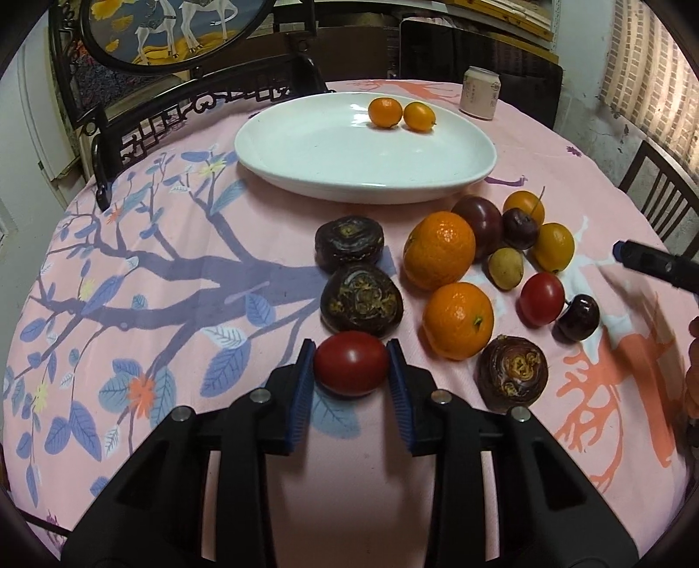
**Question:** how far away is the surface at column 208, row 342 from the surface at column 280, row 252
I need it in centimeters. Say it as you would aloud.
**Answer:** seven centimetres

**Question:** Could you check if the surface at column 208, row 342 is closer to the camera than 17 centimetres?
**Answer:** yes

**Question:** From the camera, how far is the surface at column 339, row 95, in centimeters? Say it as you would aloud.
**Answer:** thirty centimetres

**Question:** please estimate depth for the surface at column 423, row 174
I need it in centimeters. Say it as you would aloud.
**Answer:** twenty-two centimetres

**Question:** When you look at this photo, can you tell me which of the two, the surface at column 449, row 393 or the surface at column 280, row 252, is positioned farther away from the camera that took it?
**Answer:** the surface at column 280, row 252

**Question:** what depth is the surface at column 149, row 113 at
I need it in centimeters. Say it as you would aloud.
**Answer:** twenty-five centimetres

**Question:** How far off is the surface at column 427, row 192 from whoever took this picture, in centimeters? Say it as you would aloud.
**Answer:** sixteen centimetres

